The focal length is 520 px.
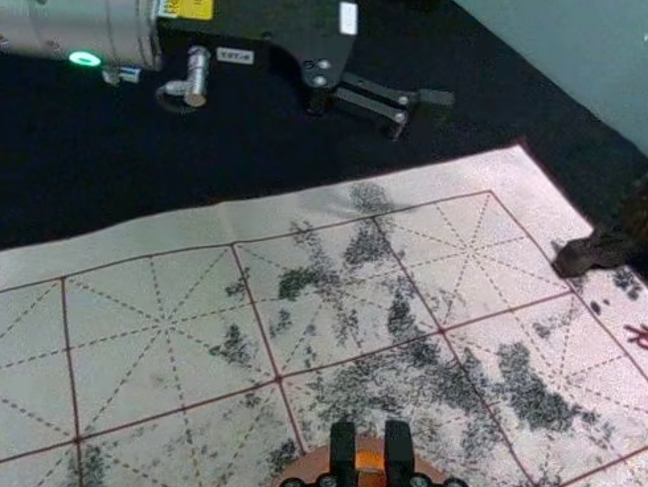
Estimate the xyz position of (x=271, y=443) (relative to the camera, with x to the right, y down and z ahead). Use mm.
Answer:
(-25, 97, 247)

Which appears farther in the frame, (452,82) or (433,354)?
(452,82)

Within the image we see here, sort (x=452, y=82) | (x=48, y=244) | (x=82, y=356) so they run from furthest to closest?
1. (x=452, y=82)
2. (x=48, y=244)
3. (x=82, y=356)

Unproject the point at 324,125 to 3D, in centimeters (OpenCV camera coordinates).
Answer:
(0.1, -9.6, 42.8)

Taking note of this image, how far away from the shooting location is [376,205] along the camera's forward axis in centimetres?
36.7

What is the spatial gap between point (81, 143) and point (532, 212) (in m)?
0.331

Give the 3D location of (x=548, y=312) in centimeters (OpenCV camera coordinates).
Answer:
(13.7, 4.3, 31.1)

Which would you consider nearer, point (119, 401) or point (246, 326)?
point (119, 401)

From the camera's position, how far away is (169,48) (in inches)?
10.30

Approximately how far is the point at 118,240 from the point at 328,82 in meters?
0.167

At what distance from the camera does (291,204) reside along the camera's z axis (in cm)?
36.2

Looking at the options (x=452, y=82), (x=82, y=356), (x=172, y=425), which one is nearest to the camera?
(x=172, y=425)

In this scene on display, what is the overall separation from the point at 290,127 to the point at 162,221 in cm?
13.7

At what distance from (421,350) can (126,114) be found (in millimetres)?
291

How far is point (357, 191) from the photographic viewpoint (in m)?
0.377

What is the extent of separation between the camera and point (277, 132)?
16.37 inches

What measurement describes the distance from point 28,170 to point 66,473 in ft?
0.719

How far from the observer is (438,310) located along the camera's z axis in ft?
1.008

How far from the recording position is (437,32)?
1.844 ft

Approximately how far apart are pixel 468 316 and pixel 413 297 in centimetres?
3.5

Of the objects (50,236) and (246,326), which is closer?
(246,326)

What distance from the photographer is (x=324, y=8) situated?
265 millimetres

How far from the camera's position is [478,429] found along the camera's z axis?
0.842ft
